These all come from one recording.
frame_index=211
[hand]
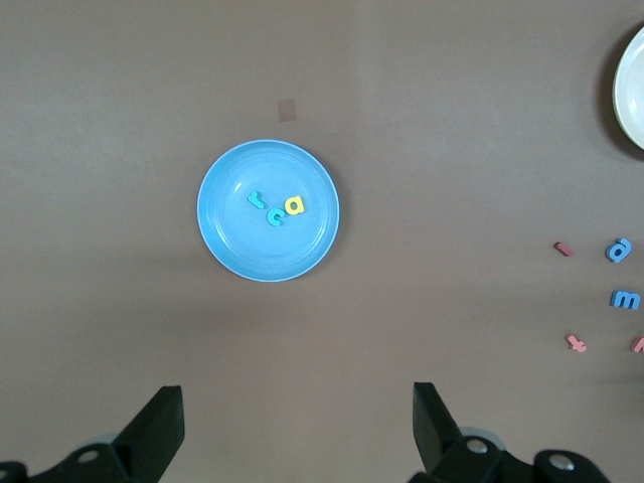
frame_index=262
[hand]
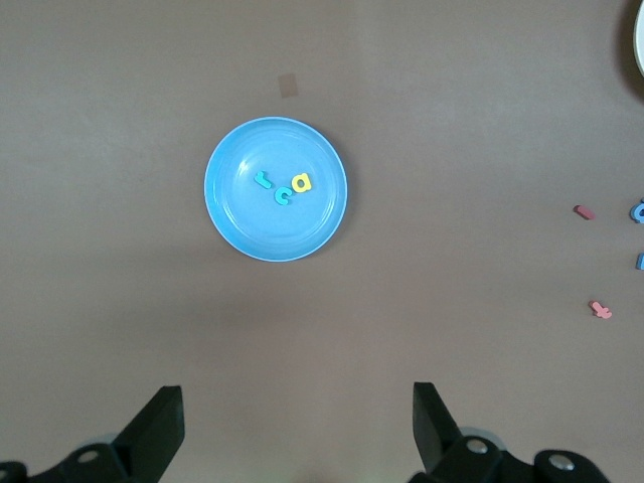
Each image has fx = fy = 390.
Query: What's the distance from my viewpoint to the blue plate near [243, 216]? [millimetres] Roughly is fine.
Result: 561mm
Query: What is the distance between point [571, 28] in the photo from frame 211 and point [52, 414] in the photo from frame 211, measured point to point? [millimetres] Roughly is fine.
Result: 956mm
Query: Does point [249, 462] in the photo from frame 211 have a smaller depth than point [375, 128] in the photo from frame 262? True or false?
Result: false
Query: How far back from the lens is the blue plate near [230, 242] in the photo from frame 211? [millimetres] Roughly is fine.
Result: 563mm
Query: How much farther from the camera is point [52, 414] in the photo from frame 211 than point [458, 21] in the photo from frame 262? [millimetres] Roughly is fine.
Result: 116mm
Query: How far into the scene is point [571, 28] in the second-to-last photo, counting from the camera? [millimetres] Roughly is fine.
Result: 521mm
